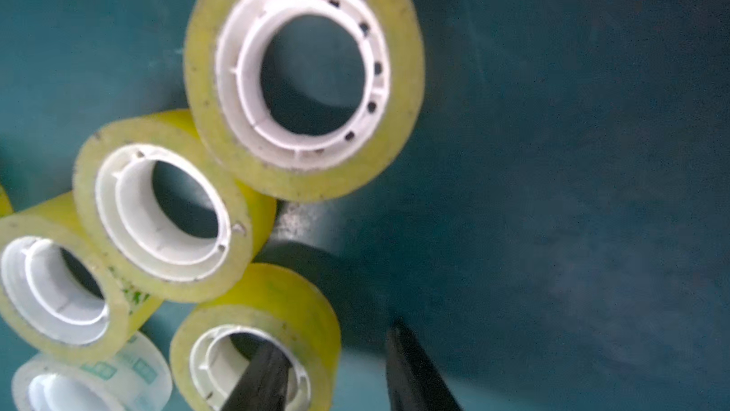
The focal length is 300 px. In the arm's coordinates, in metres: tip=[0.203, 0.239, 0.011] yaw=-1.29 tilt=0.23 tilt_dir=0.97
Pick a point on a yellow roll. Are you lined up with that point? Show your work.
Yellow roll: pixel (287, 297)
Going straight down, the gripper lands at: (330, 361)
Error right in the image ≈ -0.011 m
Error up in the image ≈ 0.025 m
Image right, in the arm's axes = (cos(yaw), sin(yaw)) = (cos(-1.29), sin(-1.29)) = (0.277, -0.961)
Image up, in the arm's axes = (-sin(yaw), cos(yaw)) = (0.961, 0.277)
Move = error right * image right + error up * image up = -0.011 * (0.277, -0.961) + 0.025 * (0.961, 0.277) = (0.021, 0.017) m
Goal = tip + move = (0.203, 0.239) + (0.021, 0.017) = (0.224, 0.256) m
Distance to move = sqrt(0.021^2 + 0.017^2) = 0.027 m
Lined up (within 0.02 m)? 0.027 >= 0.02, so no
